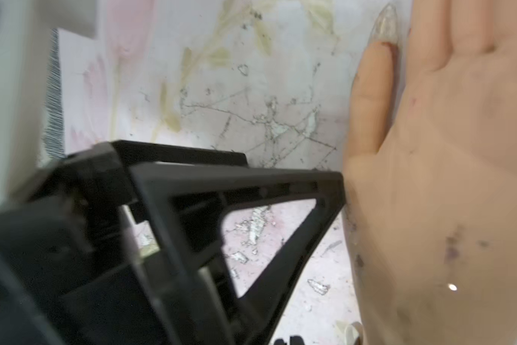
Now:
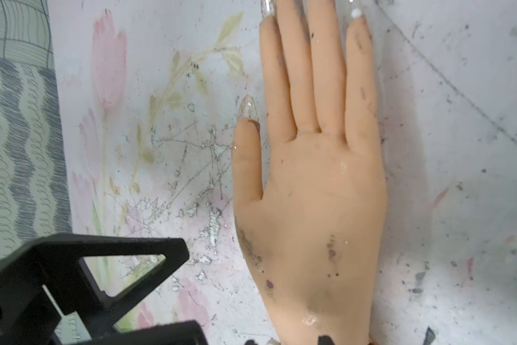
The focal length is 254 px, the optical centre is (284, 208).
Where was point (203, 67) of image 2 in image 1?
[269, 17]
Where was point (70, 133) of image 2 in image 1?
[70, 80]
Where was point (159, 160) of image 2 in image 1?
[189, 130]
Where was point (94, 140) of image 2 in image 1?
[102, 93]
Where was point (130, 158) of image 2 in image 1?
[148, 121]
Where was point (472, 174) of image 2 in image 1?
out of view
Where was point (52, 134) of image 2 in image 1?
[48, 79]
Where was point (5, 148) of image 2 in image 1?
out of view
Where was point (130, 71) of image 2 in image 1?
[159, 13]
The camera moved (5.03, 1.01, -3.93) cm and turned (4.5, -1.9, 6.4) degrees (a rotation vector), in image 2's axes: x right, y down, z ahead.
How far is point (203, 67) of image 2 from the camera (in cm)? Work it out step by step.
Same point in image 1: (269, 17)
Lens distortion: small, but non-square pixels can throw off triangulation
Depth ≈ 20.6 cm
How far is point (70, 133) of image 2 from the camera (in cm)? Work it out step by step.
Same point in image 1: (70, 80)
Lens distortion: small, but non-square pixels can throw off triangulation
Depth ≈ 44.9 cm
